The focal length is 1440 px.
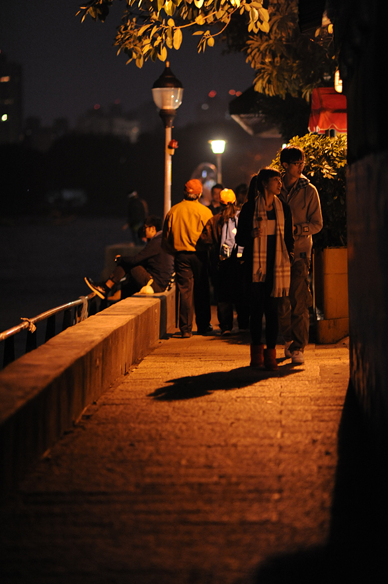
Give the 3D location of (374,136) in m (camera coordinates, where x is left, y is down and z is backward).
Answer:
(-0.91, -0.78, -7.24)

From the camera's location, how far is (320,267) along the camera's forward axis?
1733 centimetres

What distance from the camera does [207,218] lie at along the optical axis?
17790mm

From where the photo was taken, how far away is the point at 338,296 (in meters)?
16.1

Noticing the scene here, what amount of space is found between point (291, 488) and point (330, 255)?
30.2 feet

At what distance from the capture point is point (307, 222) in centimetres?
1314

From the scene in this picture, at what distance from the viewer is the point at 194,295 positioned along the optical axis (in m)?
18.4

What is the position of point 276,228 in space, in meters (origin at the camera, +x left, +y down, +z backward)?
(-0.69, -0.53, -11.96)

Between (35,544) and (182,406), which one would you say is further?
(182,406)

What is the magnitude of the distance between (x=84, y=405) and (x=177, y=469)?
7.75 feet

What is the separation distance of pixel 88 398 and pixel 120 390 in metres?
1.16

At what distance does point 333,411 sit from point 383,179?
2940mm

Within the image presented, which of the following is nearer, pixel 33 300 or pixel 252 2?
pixel 252 2

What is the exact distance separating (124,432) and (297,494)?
2220mm

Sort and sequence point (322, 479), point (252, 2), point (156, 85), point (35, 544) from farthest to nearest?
1. point (156, 85)
2. point (252, 2)
3. point (322, 479)
4. point (35, 544)

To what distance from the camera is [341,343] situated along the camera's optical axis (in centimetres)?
1612

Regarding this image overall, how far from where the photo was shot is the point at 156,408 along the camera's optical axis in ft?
32.5

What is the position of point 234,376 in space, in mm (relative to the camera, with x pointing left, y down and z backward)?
(-342, 704, -12001)

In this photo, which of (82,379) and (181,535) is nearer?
(181,535)

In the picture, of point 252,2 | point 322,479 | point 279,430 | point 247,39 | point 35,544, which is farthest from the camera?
point 247,39

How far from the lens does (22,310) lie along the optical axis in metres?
31.8

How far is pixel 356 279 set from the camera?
9080mm

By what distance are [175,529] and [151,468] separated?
139 cm
